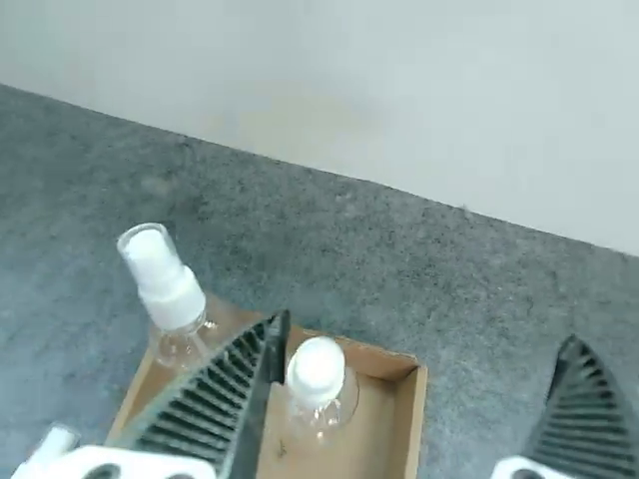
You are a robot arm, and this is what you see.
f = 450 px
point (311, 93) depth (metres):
0.30
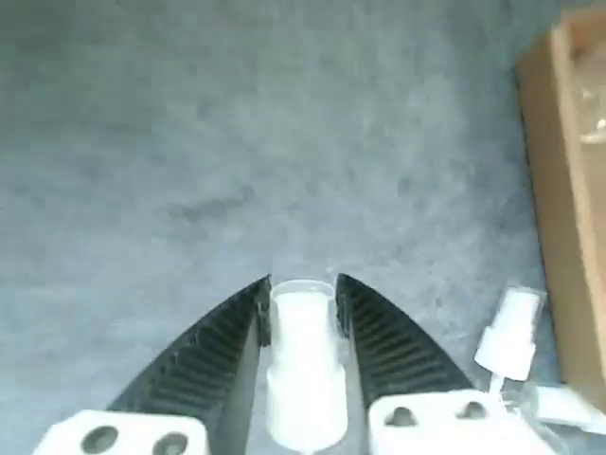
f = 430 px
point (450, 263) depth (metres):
0.21
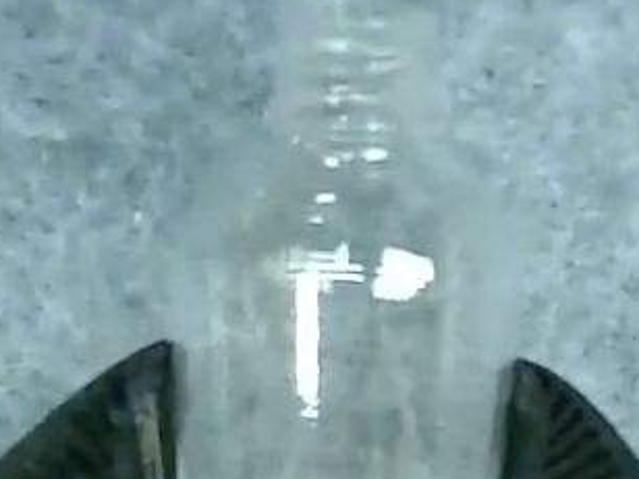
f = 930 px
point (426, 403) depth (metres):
0.13
